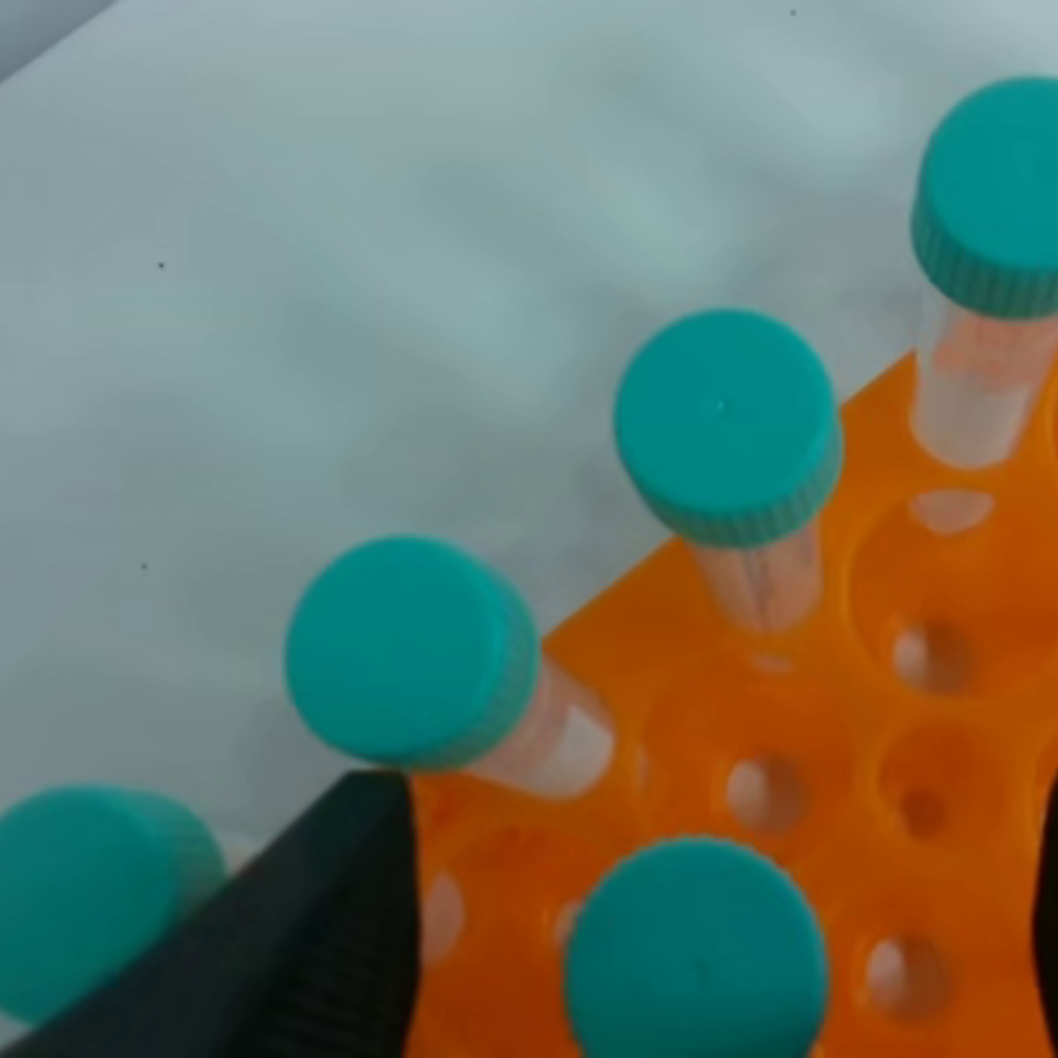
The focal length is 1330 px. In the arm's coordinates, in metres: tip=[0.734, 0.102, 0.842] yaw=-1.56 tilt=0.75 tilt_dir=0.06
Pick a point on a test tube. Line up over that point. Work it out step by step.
Test tube: at (695, 955)
Where the gripper would land: (732, 862)
Error right in the image: about -0.003 m
Error up in the image: about -0.009 m
Image right, in the arm's axes = (cos(yaw), sin(yaw)) = (cos(-1.56), sin(-1.56)) = (0.011, -1.000)
Image up, in the arm's axes = (-sin(yaw), cos(yaw)) = (1.000, 0.011)
Move = error right * image right + error up * image up = -0.003 * (0.011, -1.000) + (-0.009) * (1.000, 0.011) = (-0.009, 0.003) m
New position = tip + move = (0.734, 0.102) + (-0.009, 0.003) = (0.725, 0.105) m
Length of the move = sqrt((-0.009)^2 + 0.003^2) = 0.009 m
Lined up to begin with (within 0.02 m)? 0.009 < 0.02, so yes
